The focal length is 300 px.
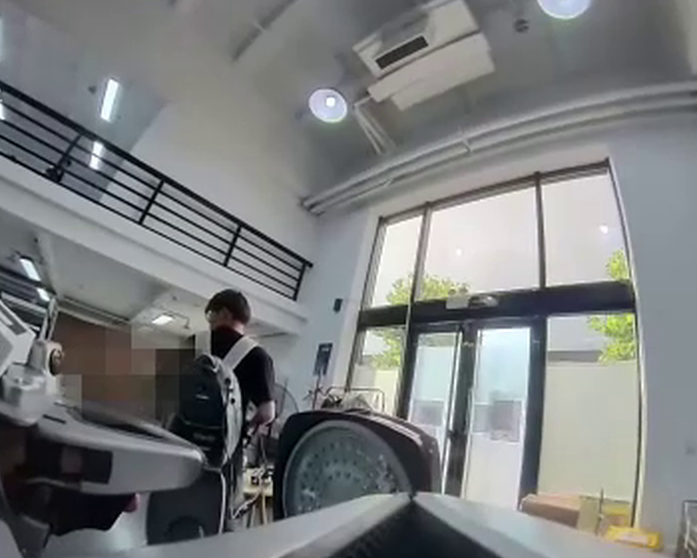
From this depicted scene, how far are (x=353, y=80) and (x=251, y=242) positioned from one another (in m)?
2.876

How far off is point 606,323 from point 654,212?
1.233 meters

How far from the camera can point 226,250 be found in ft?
14.725

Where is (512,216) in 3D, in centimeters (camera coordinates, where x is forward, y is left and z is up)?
(347.3, -200.9, 87.2)

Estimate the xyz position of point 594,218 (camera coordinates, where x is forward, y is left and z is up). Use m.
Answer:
(2.688, -2.635, 0.823)

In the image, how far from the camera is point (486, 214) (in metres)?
3.775

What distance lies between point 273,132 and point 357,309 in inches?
132.97

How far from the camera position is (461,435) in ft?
8.659

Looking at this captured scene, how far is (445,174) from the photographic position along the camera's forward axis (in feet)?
13.618

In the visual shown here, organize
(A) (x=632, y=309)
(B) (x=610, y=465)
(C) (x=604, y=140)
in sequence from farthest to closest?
(C) (x=604, y=140) > (A) (x=632, y=309) > (B) (x=610, y=465)

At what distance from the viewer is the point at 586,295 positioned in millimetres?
2384

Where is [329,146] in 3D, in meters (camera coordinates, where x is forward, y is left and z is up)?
(5.697, 0.402, 2.464)

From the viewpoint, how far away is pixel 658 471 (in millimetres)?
1143

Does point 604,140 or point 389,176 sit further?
point 389,176

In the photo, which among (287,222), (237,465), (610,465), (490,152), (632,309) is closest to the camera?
(237,465)

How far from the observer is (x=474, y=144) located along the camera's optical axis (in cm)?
365.3

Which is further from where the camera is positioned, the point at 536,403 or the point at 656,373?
the point at 536,403

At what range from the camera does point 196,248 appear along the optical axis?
420.0cm

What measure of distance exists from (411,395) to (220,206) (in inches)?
148.00

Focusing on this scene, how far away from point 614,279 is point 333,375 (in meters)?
3.505

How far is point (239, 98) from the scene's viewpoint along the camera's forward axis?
4.800 meters

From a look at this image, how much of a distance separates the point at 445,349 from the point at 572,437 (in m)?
1.690

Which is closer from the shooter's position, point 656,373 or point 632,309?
point 656,373
